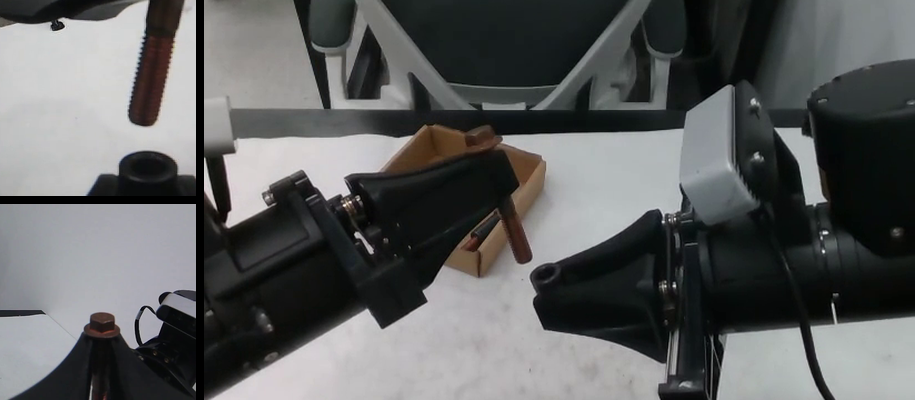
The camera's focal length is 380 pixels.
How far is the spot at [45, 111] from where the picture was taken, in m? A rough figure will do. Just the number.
0.51
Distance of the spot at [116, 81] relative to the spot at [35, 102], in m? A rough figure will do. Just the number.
0.11
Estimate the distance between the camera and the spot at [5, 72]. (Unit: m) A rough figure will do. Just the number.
0.60
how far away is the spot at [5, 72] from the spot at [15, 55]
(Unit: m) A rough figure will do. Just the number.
0.04
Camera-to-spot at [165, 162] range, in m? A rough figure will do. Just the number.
0.11
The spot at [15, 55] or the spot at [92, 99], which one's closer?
spot at [92, 99]
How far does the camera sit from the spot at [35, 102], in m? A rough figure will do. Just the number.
0.53
